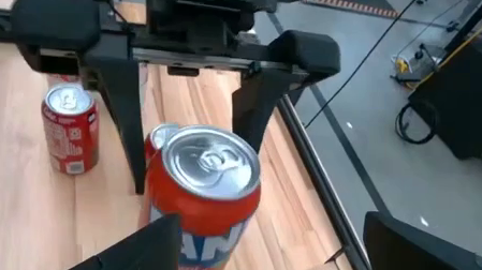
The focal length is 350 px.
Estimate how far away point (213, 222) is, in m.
0.17
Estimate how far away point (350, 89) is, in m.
2.48
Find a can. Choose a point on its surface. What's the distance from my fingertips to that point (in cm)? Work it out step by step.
Where the fingertips would meet: at (278, 224), depth ≈ 10.9 cm
Can: at (69, 104), depth ≈ 41.3 cm
Forward = object depth - fingertip depth = 41.3 - 10.9 = 30.4 cm
Right of the fingertips ≈ -21.9 cm
Down from the fingertips ≈ -9.2 cm
Straight-line distance = sqrt(forward^2 + right^2 + down^2) = sqrt(30.4^2 + (-21.9)^2 + (-9.2)^2) = 38.6 cm
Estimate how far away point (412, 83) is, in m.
2.79
